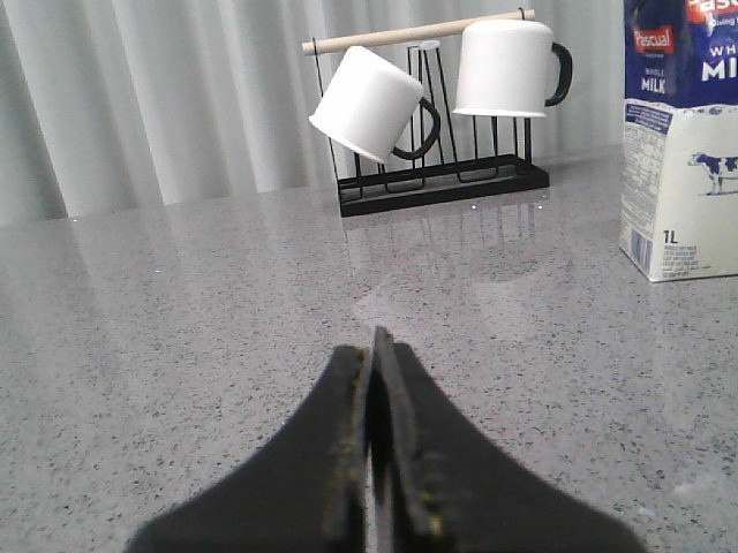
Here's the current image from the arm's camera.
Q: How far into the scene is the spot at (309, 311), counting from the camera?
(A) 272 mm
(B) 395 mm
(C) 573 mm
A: (B) 395 mm
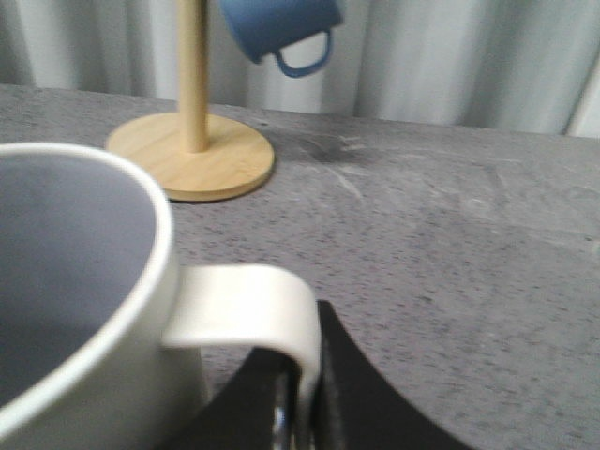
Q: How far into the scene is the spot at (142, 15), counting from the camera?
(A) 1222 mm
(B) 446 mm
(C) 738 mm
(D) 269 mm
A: (B) 446 mm
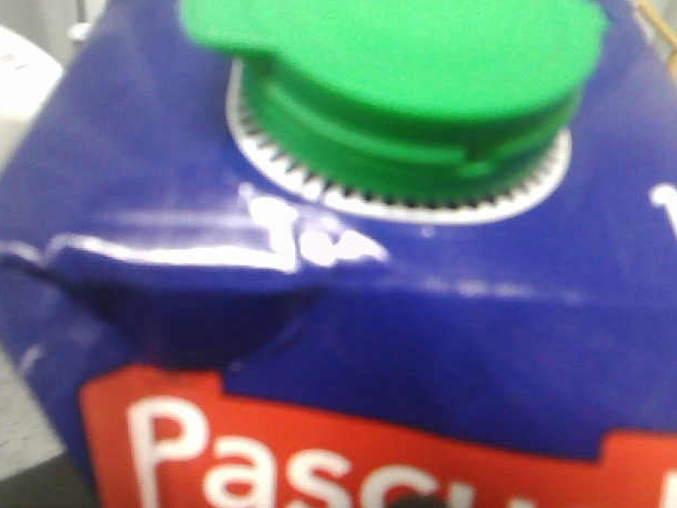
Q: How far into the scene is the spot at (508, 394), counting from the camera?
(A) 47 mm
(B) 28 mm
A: (A) 47 mm
